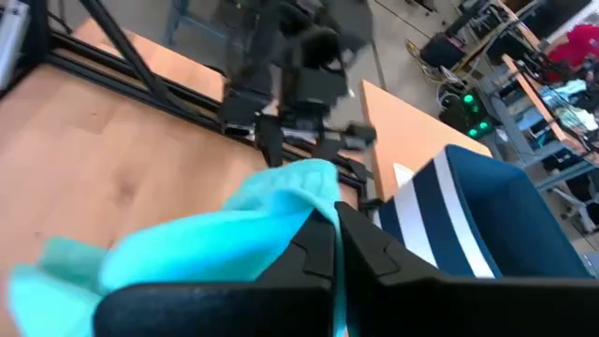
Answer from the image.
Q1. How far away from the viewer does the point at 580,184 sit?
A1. 3.634 metres

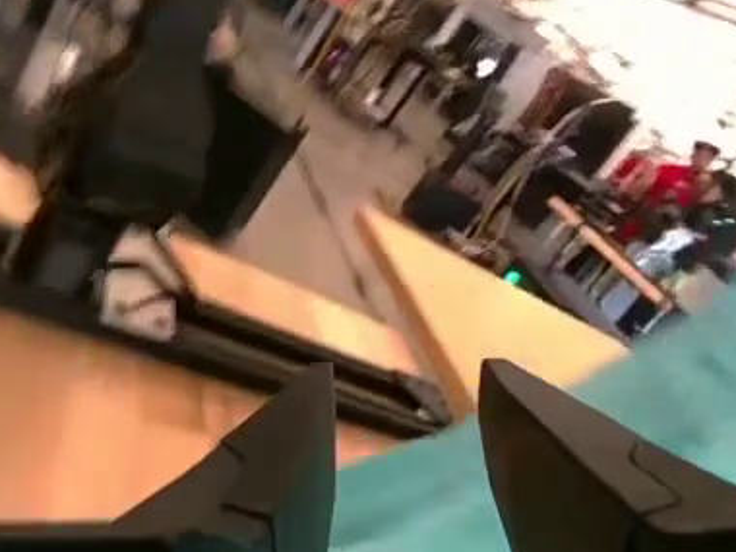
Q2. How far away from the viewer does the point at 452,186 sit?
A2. 4.196 metres

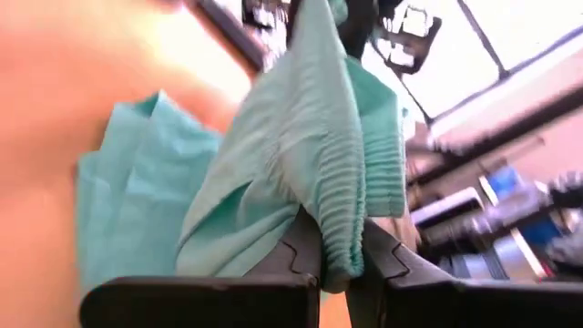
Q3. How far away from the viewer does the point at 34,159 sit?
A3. 0.234 metres

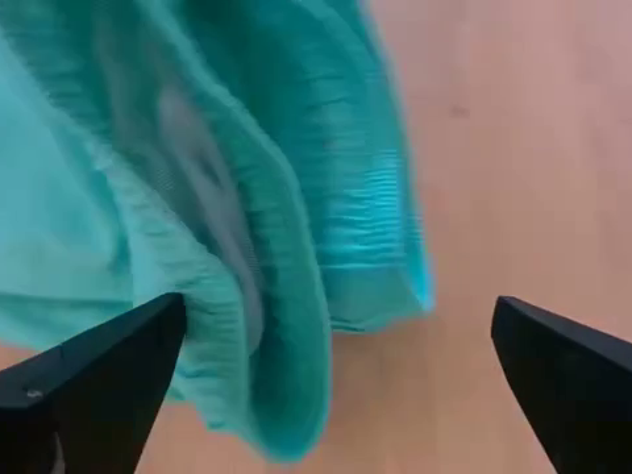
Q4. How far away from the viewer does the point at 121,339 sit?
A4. 0.076 metres

